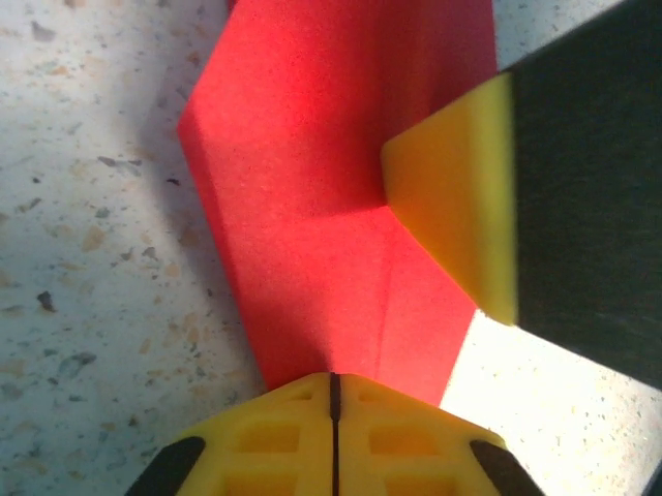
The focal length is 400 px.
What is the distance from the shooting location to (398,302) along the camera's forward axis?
0.107m

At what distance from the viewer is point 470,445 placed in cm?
6.2

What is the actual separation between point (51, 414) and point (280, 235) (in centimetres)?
5.1

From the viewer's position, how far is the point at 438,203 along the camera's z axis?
66 millimetres

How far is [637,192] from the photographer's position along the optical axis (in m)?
0.045

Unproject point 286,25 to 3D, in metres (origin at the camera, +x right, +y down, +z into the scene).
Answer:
(-0.009, -0.046, 0.083)

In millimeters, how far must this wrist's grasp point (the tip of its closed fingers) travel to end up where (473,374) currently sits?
66

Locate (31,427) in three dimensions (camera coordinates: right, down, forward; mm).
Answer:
(-50, 30, 66)

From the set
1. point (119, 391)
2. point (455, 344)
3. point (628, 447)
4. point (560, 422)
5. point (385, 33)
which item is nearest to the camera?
point (119, 391)

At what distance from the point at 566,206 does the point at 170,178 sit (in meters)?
0.066

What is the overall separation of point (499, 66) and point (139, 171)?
0.390 ft

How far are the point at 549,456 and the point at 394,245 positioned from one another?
5.62 inches

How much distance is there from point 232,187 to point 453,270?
4.4 cm

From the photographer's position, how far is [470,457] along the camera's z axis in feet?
0.193

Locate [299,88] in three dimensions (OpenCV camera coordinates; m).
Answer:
(-0.007, -0.034, 0.086)

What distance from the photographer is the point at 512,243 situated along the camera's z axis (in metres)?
0.054

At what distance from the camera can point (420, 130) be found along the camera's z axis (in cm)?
6.6

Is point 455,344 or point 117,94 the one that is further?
point 455,344

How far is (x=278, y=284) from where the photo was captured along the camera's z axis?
8.6 centimetres

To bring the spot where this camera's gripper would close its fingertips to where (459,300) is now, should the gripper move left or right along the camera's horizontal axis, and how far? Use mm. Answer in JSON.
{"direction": "right", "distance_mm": 38}

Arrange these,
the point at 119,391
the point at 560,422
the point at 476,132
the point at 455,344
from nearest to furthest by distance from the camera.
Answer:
the point at 476,132, the point at 119,391, the point at 455,344, the point at 560,422

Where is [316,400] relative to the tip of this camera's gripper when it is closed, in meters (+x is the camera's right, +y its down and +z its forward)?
(-0.004, -0.005, -0.017)

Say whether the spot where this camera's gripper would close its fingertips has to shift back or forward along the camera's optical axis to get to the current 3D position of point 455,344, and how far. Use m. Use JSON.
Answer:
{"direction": "forward", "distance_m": 0.032}

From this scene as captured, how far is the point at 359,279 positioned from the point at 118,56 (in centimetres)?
6.7

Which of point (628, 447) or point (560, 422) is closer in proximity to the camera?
point (560, 422)

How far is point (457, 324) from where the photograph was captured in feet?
0.407

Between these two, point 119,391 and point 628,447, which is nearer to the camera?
point 119,391
